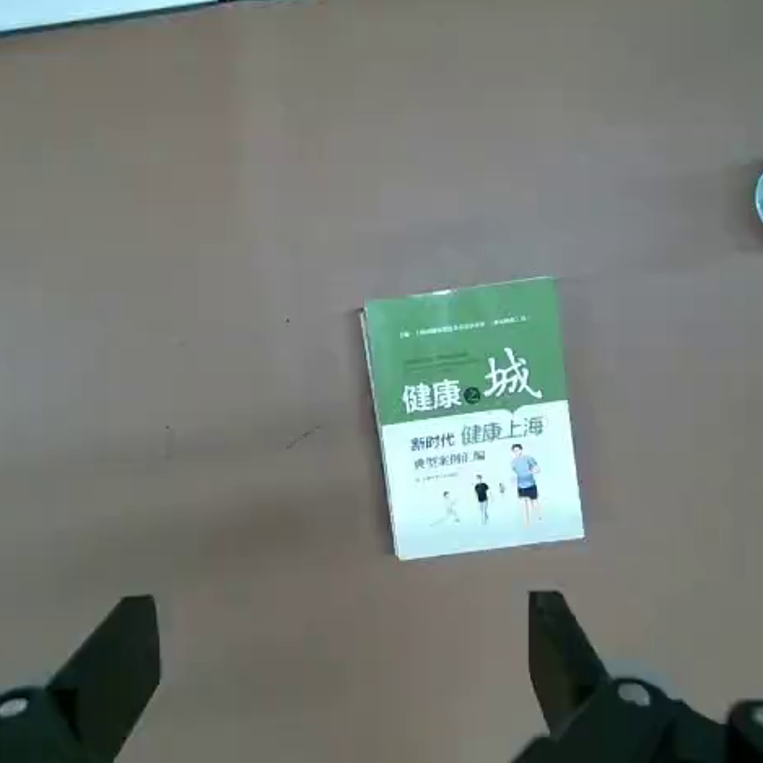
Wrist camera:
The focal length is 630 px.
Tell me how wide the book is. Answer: 17.4cm
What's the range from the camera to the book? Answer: 57.1cm
